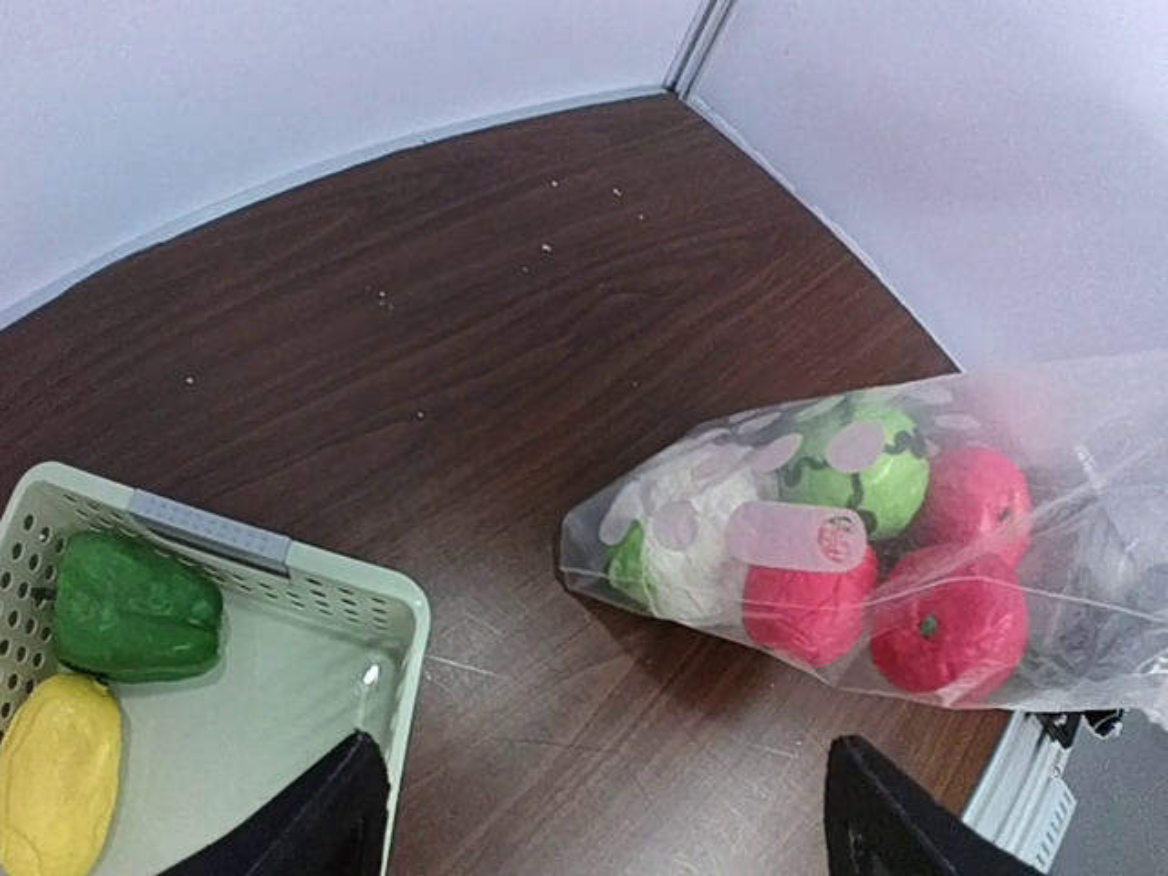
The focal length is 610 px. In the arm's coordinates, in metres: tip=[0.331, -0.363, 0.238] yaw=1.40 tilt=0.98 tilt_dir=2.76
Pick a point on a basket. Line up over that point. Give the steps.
Basket: at (325, 628)
Where the gripper would land: (474, 772)
Error right in the picture: about -0.084 m
Error up in the picture: about 0.066 m
Picture right, in the arm's axes = (cos(yaw), sin(yaw)) = (cos(1.40), sin(1.40)) = (0.170, 0.985)
Picture up, in the arm's axes = (-sin(yaw), cos(yaw)) = (-0.985, 0.170)
Move = error right * picture right + error up * picture up = -0.084 * (0.170, 0.985) + 0.066 * (-0.985, 0.170) = (-0.079, -0.072) m
Goal = tip + move = (0.331, -0.363) + (-0.079, -0.072) = (0.252, -0.435) m
Distance to move = sqrt((-0.079)^2 + (-0.072)^2) = 0.107 m
Lined up before the move (within 0.02 m)? 0.107 >= 0.02, so no
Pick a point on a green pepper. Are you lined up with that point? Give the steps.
Green pepper: at (135, 615)
Where the gripper would land: (474, 772)
Error right in the picture: about -0.164 m
Error up in the picture: about 0.043 m
Picture right, in the arm's axes = (cos(yaw), sin(yaw)) = (cos(1.40), sin(1.40)) = (0.170, 0.985)
Picture up, in the arm's axes = (-sin(yaw), cos(yaw)) = (-0.985, 0.170)
Move = error right * picture right + error up * picture up = -0.164 * (0.170, 0.985) + 0.043 * (-0.985, 0.170) = (-0.070, -0.154) m
Goal = tip + move = (0.331, -0.363) + (-0.070, -0.154) = (0.261, -0.517) m
Distance to move = sqrt((-0.070)^2 + (-0.154)^2) = 0.169 m
Lined up (within 0.02 m)? 0.169 >= 0.02, so no
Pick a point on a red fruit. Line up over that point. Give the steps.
Red fruit: at (805, 615)
Where the gripper would land: (474, 772)
Error right in the picture: about 0.123 m
Error up in the picture: about 0.065 m
Picture right, in the arm's axes = (cos(yaw), sin(yaw)) = (cos(1.40), sin(1.40)) = (0.170, 0.985)
Picture up, in the arm's axes = (-sin(yaw), cos(yaw)) = (-0.985, 0.170)
Move = error right * picture right + error up * picture up = 0.123 * (0.170, 0.985) + 0.065 * (-0.985, 0.170) = (-0.043, 0.132) m
Goal = tip + move = (0.331, -0.363) + (-0.043, 0.132) = (0.288, -0.231) m
Distance to move = sqrt((-0.043)^2 + 0.132^2) = 0.139 m
Lined up before the move (within 0.02 m)? 0.139 >= 0.02, so no
